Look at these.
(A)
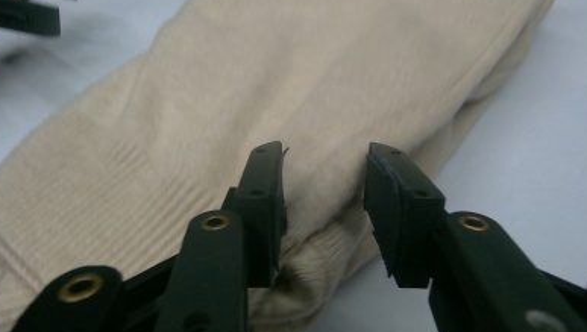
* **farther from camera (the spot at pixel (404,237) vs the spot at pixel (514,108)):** spot at pixel (514,108)
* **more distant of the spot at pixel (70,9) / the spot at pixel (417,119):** spot at pixel (70,9)
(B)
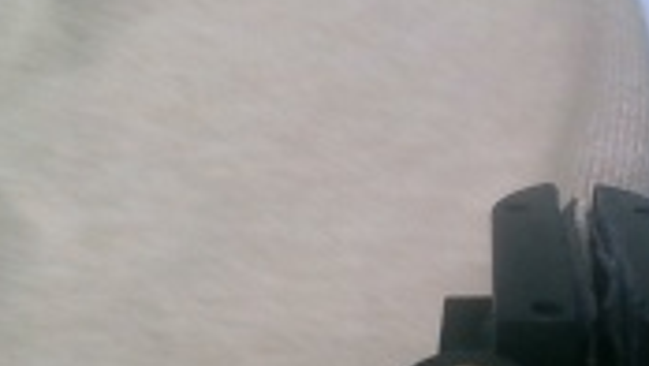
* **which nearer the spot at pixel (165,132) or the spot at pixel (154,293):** spot at pixel (154,293)
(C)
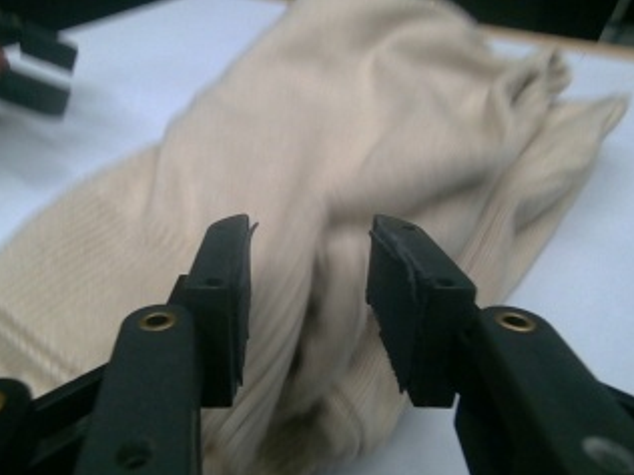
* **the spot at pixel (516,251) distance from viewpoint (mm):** 212
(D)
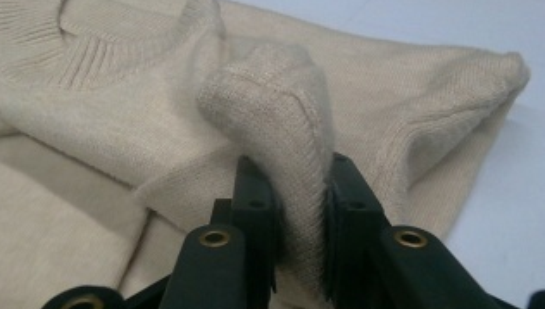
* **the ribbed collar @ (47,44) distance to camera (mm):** 222
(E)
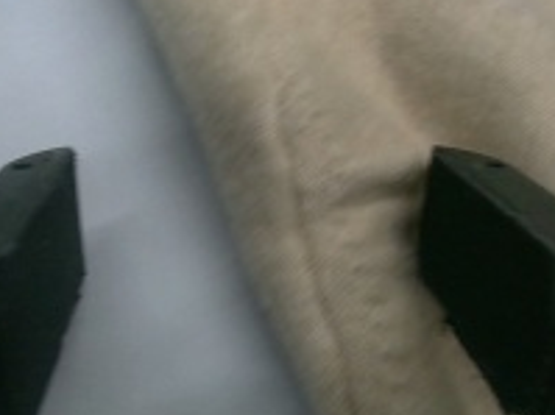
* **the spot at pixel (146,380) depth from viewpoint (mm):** 94
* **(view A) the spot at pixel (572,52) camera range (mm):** 225
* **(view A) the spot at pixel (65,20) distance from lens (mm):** 383
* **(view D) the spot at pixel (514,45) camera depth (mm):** 270
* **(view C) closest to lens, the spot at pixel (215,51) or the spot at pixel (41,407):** spot at pixel (41,407)
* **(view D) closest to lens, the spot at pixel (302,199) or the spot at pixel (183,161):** spot at pixel (302,199)
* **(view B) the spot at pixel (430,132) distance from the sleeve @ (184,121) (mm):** 54
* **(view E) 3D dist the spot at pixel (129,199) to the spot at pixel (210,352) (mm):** 32
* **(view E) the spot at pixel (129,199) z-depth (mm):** 108
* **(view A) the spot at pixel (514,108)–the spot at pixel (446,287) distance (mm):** 179
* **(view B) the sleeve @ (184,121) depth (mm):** 189
